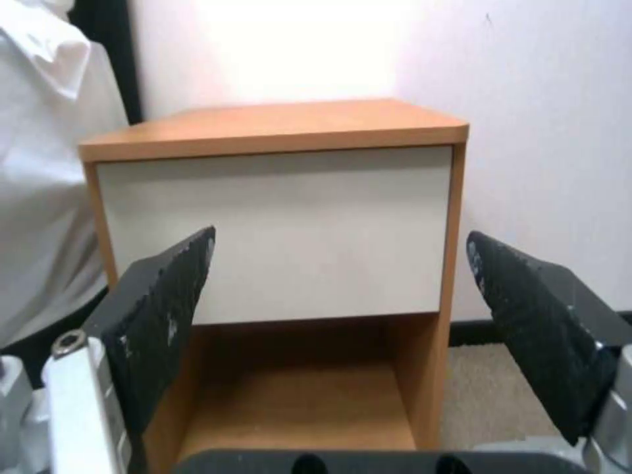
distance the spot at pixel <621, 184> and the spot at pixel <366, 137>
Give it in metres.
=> About 0.693 m, straight-line.
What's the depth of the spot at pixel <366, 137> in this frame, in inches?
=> That's 11.6 in.
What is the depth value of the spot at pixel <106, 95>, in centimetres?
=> 49.2 cm, roughly.
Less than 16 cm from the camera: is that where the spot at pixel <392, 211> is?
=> no
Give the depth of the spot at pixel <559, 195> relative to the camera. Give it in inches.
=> 26.2 in, roughly.
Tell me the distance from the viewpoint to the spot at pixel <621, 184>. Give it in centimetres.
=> Approximately 65.8 cm.
